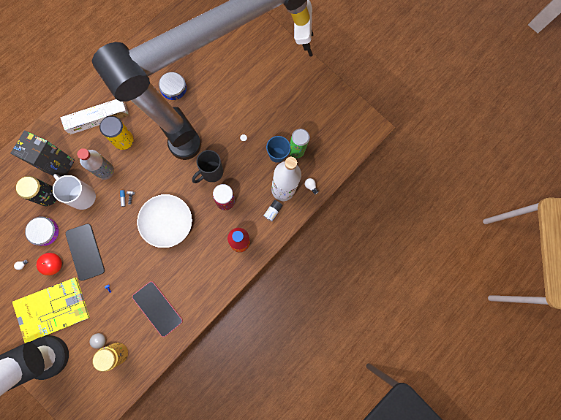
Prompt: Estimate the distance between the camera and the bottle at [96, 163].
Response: 1.22 m

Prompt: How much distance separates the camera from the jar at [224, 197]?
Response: 1.24 m

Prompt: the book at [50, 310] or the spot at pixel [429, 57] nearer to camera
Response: the book at [50, 310]

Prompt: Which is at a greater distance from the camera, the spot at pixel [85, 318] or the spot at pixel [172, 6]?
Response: the spot at pixel [172, 6]

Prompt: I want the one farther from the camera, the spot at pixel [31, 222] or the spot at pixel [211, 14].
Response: the spot at pixel [31, 222]

